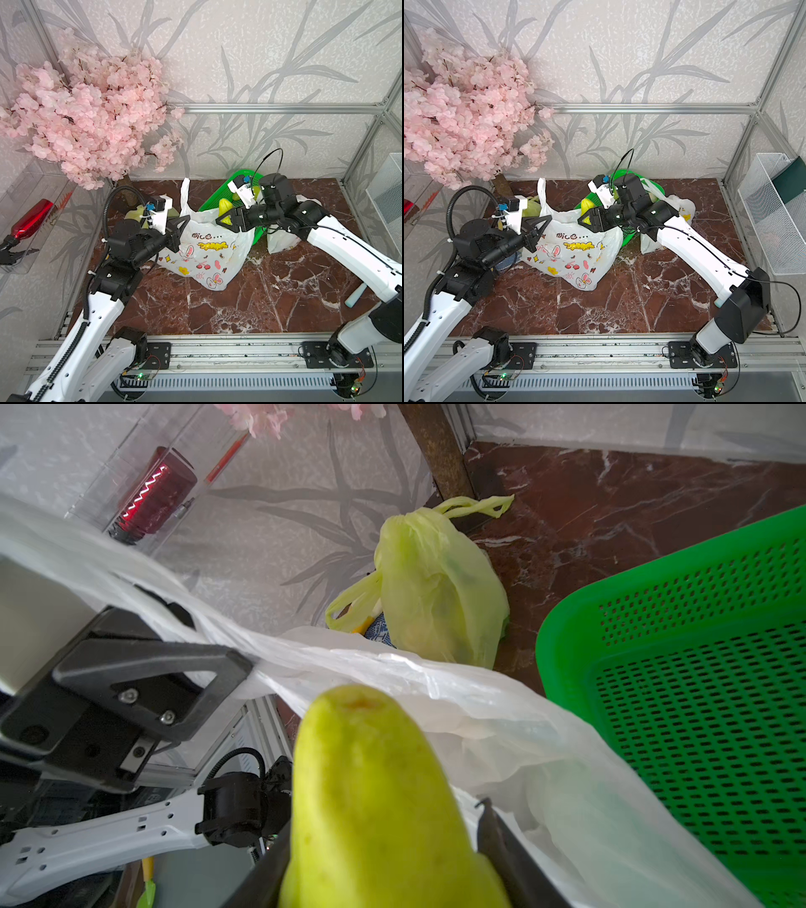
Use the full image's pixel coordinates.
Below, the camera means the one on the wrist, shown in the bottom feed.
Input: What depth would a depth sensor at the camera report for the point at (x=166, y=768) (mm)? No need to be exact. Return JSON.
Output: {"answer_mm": 669}
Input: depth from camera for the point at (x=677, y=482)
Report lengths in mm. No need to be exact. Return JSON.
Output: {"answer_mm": 364}
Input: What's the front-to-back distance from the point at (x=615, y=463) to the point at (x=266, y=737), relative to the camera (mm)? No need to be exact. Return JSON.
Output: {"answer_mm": 202}
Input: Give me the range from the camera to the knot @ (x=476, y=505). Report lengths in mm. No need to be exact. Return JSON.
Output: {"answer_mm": 362}
